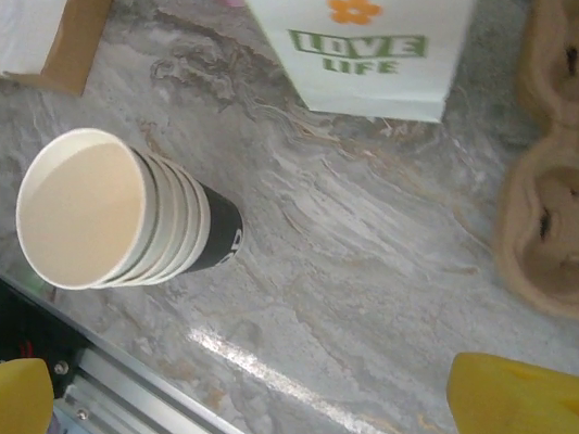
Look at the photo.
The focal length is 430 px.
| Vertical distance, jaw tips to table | 264 mm |
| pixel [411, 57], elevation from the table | 114 mm |
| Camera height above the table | 354 mm |
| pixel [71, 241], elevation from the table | 162 mm |
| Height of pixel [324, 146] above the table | 0 mm |
